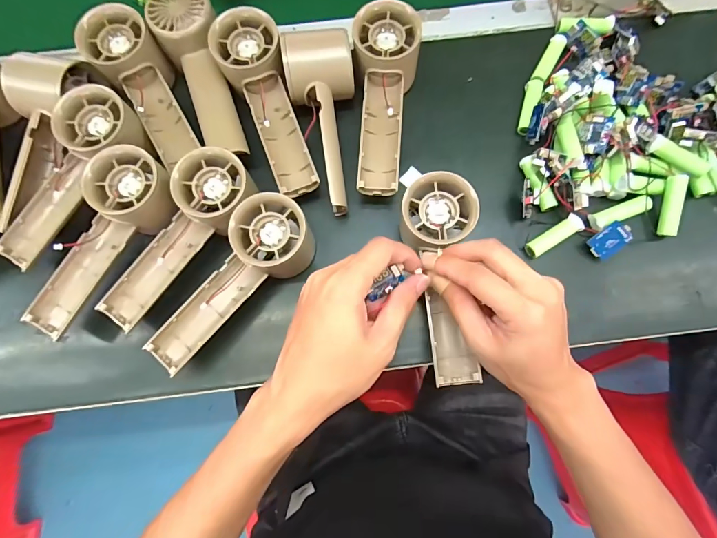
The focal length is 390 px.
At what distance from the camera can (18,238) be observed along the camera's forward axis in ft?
1.094

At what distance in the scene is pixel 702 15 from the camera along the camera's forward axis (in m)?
0.367

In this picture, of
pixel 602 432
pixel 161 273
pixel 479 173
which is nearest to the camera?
pixel 602 432

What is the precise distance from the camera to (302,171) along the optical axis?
33.2 centimetres

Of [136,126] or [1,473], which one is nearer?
[136,126]

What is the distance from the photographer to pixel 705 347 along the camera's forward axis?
518mm

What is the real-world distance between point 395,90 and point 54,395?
0.387 meters

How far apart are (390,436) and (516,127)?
1.220ft

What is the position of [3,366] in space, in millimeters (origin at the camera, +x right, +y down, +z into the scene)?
(-298, 83, 338)

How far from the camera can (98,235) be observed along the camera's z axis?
32.6 cm

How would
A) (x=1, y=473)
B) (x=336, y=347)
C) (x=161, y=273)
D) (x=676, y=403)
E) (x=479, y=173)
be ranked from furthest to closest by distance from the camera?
(x=1, y=473)
(x=676, y=403)
(x=479, y=173)
(x=161, y=273)
(x=336, y=347)

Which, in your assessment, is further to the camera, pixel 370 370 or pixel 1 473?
pixel 1 473

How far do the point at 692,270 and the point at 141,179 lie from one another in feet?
1.509

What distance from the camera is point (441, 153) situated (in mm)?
358

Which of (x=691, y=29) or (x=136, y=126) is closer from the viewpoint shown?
(x=136, y=126)

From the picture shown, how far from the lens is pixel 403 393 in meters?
0.624

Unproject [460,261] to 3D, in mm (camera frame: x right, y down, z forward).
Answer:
(68, -5, 255)

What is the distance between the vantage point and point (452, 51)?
0.380 metres

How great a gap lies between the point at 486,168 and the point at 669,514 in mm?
301

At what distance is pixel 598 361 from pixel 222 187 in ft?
3.137

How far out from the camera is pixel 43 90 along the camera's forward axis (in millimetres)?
351

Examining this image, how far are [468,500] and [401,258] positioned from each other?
311 mm

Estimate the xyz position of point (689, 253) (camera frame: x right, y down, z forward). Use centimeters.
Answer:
(28.1, -1.3, 31.8)
